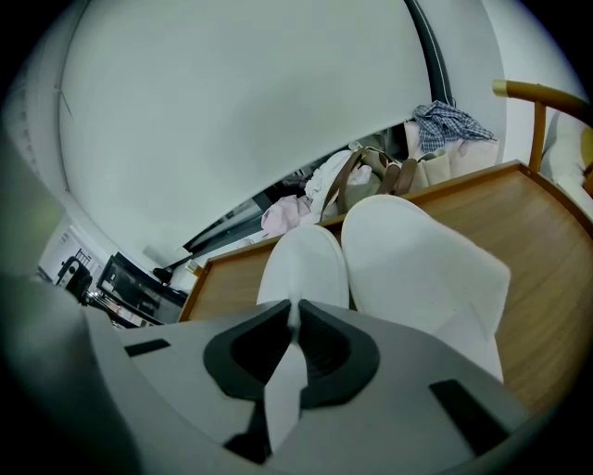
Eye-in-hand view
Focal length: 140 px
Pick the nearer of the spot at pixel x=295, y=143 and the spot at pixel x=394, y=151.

spot at pixel x=295, y=143

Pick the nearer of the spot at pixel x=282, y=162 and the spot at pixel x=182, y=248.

spot at pixel x=282, y=162

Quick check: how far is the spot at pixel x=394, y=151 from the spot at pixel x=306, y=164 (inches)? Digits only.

19.4

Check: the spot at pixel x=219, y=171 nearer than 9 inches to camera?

no

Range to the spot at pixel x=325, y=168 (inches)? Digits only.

17.3

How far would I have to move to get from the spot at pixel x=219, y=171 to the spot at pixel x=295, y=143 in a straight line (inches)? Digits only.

12.5

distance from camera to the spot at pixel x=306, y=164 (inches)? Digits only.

19.8

